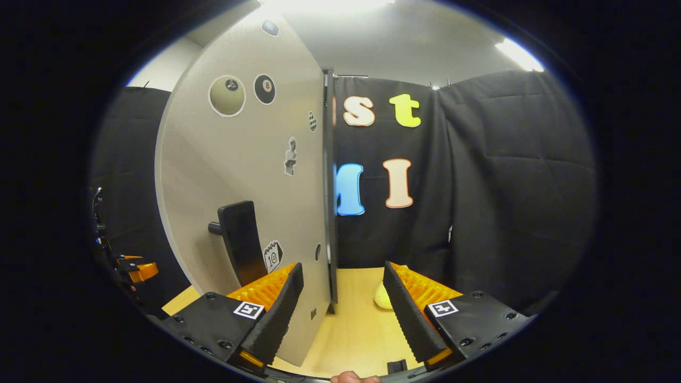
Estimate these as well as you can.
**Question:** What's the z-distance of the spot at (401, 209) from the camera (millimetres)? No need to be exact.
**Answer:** 959 mm

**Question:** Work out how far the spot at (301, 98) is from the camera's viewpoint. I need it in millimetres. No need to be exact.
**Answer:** 263 mm

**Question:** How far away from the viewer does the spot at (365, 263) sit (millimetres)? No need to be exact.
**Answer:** 983 mm

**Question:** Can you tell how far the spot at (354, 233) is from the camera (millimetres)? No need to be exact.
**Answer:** 948 mm

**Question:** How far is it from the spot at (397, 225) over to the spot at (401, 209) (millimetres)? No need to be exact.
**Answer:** 112 mm

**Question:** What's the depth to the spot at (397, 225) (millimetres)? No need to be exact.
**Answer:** 968 mm

